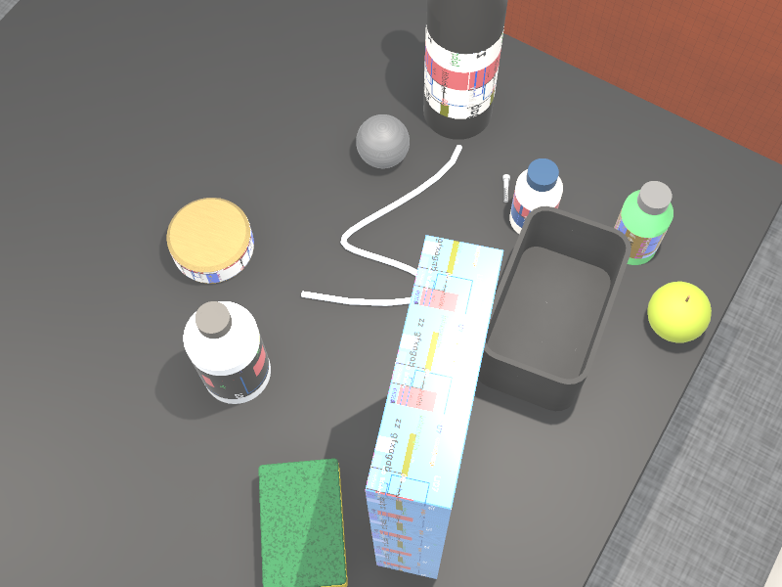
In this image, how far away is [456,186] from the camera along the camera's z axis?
1074 mm

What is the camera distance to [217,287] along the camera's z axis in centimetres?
102.9

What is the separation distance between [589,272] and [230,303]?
0.370m

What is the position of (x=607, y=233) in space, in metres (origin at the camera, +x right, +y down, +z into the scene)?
(0.208, -0.058, 0.964)

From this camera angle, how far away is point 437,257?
70.1cm

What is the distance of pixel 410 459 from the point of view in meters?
0.644

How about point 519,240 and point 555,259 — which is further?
point 555,259

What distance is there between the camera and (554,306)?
1013mm

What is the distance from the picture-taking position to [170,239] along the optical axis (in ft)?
3.322

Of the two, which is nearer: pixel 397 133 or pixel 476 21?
pixel 476 21

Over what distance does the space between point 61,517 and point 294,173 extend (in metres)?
0.420

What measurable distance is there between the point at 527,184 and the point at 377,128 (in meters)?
0.170

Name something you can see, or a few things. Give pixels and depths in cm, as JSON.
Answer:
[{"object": "bottle", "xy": [536, 191], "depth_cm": 97.7}]

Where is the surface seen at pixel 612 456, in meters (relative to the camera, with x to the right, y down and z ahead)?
(0.210, 0.154, 0.953)

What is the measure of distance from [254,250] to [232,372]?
7.32 inches

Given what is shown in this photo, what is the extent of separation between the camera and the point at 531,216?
96.7 centimetres

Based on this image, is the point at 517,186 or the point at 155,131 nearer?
the point at 517,186

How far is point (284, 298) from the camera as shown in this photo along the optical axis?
40.27 inches
